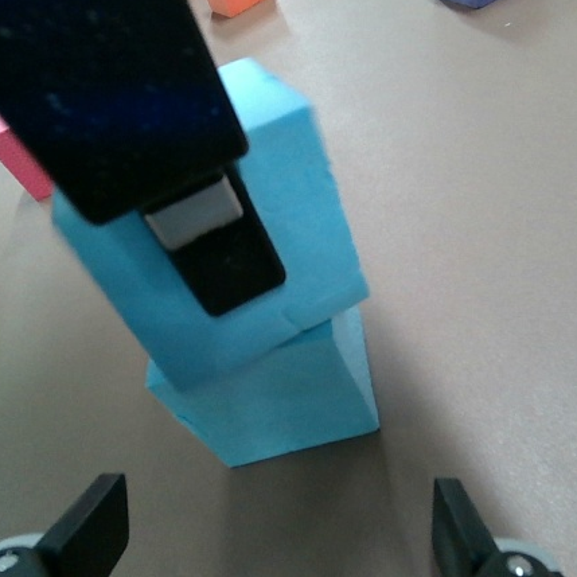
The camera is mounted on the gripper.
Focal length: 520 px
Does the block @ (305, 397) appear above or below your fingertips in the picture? above
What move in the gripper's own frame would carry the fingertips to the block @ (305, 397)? right 0.6 centimeters, then up 2.6 centimeters, then forward 1.2 centimeters
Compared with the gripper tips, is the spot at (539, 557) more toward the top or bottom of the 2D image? bottom
